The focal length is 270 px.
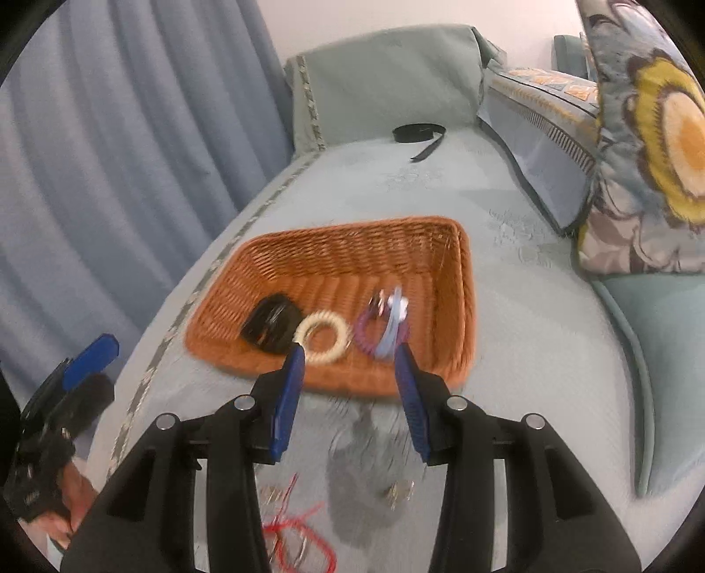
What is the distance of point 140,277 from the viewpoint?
492mm

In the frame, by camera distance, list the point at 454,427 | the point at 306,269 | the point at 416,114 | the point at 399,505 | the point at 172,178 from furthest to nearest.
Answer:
the point at 416,114 → the point at 172,178 → the point at 306,269 → the point at 399,505 → the point at 454,427

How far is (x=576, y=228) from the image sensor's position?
285mm

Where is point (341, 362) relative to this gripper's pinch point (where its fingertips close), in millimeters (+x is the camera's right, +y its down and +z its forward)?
(-10, 32, 112)

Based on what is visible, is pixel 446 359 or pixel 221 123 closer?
pixel 446 359

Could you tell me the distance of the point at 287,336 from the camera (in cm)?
26.0

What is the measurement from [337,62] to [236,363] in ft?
3.56

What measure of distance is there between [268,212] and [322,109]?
603mm

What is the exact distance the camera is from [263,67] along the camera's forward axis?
2.732 ft

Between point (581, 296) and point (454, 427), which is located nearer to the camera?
point (454, 427)

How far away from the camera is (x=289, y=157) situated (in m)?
1.05

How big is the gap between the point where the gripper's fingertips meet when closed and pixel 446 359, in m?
0.09

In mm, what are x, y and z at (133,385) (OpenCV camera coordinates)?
(-360, 164, 320)

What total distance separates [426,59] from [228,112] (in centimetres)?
70.9

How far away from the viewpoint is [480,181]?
0.47 meters

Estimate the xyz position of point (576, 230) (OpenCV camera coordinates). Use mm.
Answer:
(332, -82, 290)

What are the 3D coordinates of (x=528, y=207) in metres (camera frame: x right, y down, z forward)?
(0.304, -0.135, 0.379)

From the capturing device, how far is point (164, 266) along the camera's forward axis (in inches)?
22.12

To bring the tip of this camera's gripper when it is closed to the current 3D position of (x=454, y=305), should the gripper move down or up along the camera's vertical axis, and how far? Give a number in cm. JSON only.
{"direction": "up", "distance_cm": 2.1}

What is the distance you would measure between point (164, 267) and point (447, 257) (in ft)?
2.08

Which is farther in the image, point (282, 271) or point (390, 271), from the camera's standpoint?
point (282, 271)

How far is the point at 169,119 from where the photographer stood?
0.51 m

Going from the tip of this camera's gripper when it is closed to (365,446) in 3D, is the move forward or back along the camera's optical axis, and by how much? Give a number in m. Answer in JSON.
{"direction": "forward", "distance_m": 0.066}

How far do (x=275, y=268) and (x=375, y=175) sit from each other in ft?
1.16

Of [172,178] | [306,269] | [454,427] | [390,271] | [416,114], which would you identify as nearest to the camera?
[454,427]

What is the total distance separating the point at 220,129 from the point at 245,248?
1.945 feet

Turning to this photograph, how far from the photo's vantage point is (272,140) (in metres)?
0.96
